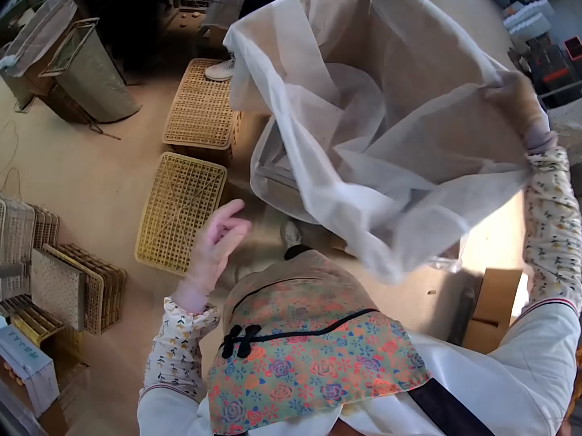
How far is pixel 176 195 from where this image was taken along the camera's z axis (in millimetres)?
1090

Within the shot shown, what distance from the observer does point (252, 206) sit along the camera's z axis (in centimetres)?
149.0

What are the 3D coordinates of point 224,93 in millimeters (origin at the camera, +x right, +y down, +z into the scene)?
(-361, -642, 1150)

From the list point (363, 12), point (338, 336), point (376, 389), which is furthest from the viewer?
point (363, 12)

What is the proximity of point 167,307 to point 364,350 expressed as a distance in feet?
0.889

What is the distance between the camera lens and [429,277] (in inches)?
65.20

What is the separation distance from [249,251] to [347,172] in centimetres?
92.6

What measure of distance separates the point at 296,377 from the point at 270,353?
4.6 centimetres

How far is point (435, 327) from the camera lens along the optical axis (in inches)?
67.79

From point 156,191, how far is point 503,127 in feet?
4.089

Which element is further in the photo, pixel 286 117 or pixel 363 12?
pixel 363 12

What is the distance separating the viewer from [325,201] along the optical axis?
0.274 metres

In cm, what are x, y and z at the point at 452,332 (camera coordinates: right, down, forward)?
(143.5, 105.8, 173.4)

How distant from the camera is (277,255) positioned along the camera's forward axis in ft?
4.653

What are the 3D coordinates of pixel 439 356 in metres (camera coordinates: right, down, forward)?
(0.154, 0.150, 0.200)

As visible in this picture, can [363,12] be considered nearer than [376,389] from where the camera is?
No

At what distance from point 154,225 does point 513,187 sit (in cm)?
125.0

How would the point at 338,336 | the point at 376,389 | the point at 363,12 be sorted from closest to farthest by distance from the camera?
the point at 376,389, the point at 338,336, the point at 363,12

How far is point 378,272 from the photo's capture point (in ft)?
0.865

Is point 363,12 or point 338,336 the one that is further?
point 363,12

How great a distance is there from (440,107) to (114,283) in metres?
1.538

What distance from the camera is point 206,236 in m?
0.352

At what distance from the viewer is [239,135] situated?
1.346 m
